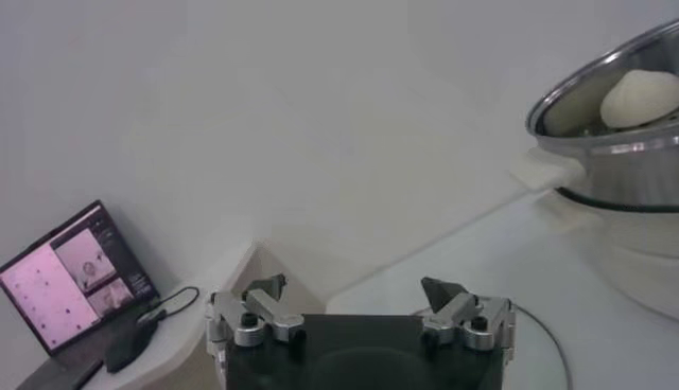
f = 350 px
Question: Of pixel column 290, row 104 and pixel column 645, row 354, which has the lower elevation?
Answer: pixel column 645, row 354

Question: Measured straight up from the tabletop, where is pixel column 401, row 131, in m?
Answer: 0.237 m

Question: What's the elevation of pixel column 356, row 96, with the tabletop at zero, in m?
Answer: 0.338 m

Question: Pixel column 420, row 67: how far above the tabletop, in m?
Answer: 0.320 m

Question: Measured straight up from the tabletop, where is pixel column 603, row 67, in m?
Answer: 0.217 m

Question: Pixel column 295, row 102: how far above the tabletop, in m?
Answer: 0.392 m

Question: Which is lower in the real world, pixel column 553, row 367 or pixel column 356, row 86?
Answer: pixel column 553, row 367

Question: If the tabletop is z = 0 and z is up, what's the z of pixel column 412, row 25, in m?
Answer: 0.390 m

